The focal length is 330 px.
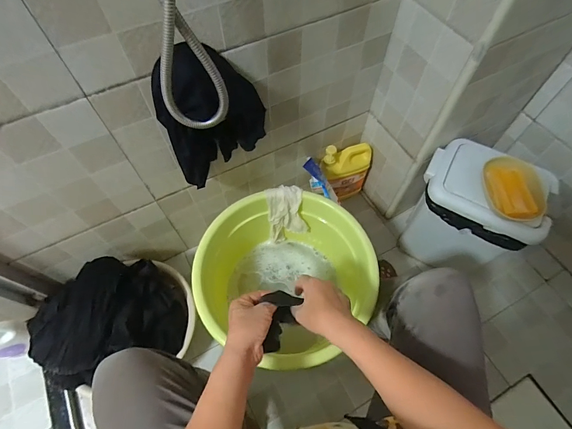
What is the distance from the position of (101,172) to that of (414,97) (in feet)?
2.237

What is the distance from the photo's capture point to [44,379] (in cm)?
78.8

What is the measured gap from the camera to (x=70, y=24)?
0.415 meters

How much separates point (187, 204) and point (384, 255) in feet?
2.042

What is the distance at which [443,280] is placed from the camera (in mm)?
505

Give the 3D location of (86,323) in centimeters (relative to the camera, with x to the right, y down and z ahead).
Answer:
(-39.1, 21.5, 63.8)

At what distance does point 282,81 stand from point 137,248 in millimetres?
556

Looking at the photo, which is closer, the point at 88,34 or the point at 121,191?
the point at 88,34

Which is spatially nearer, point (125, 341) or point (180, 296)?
point (125, 341)

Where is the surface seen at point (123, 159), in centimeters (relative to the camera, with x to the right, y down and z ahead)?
(-30.8, -10.4, 61.5)

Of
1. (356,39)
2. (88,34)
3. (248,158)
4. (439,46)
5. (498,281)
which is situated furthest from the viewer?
(498,281)

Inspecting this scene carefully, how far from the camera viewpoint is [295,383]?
0.822 metres

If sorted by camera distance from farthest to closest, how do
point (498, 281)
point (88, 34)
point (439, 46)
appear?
point (498, 281)
point (439, 46)
point (88, 34)

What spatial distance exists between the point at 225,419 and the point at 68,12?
528mm

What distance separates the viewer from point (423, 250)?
0.907 meters

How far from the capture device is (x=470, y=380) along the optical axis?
1.479ft

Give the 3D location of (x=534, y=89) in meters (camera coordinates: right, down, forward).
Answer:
(0.653, -0.329, 0.855)

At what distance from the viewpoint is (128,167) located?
2.082ft

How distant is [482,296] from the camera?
3.191 ft

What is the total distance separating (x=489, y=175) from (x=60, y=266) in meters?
0.992

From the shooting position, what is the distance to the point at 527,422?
0.803 m

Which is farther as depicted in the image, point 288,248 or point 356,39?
point 288,248

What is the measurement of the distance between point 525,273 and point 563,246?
0.462ft
